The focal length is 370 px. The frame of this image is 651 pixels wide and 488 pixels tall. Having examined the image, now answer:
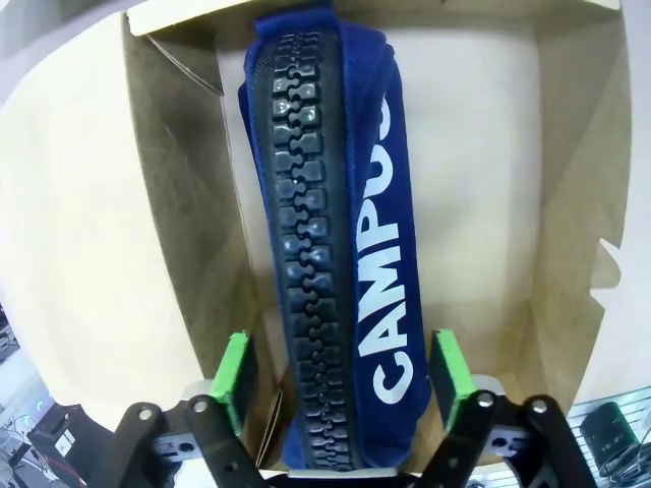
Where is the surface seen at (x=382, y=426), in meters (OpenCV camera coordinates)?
(0.027, 0.081, 0.154)

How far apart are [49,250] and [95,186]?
2.68 inches

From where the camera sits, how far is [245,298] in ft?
0.694

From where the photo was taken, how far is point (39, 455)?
114.0cm

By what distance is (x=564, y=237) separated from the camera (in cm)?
16.5

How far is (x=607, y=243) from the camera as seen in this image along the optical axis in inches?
4.86

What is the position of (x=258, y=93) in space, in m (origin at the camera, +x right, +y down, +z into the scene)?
(-0.020, -0.048, 0.103)

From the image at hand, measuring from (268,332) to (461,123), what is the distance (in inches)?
7.03

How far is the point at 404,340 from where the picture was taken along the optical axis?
17.9 cm

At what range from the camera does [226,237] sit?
0.192m

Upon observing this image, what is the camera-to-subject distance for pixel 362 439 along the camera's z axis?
133 millimetres

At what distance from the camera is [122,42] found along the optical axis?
103 mm

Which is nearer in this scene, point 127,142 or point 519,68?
point 127,142

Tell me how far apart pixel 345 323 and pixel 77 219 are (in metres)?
0.131

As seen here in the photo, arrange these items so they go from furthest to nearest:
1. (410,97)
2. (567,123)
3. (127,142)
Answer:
1. (410,97)
2. (567,123)
3. (127,142)

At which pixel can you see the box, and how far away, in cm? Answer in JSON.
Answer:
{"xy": [133, 255], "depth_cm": 13.9}

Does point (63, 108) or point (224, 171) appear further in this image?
point (224, 171)

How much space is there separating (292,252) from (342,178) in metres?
0.027
